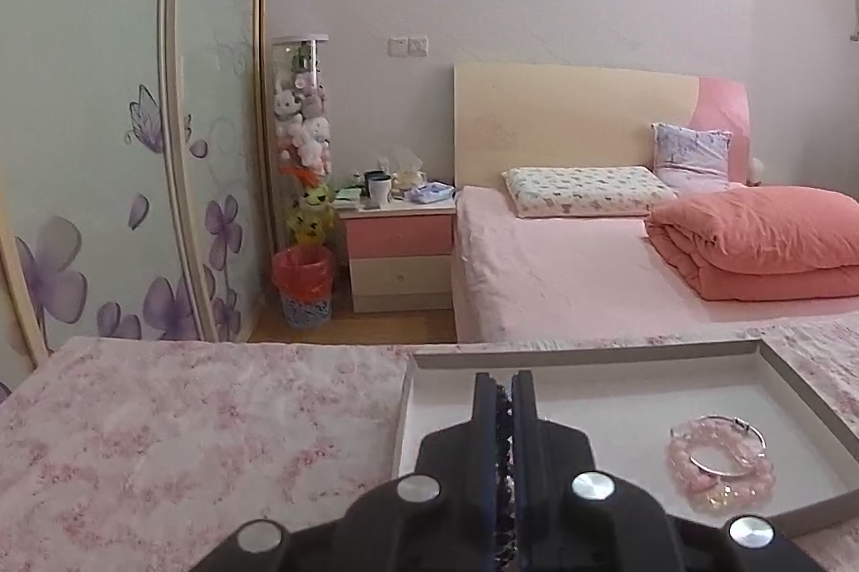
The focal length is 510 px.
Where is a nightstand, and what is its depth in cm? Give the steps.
Location: (401, 247)
Edges: (397, 200), (401, 310)
Span in pixels = √((401 − 397)² + (310 − 200)²) = 110 px
Real span ≈ 46.9 cm
Distance = focal length × real span ÷ span in pixels = 510 × 46.9 ÷ 110 = 217.4 cm
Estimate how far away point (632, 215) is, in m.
1.952
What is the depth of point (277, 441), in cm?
34.9
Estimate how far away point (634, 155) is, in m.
2.345
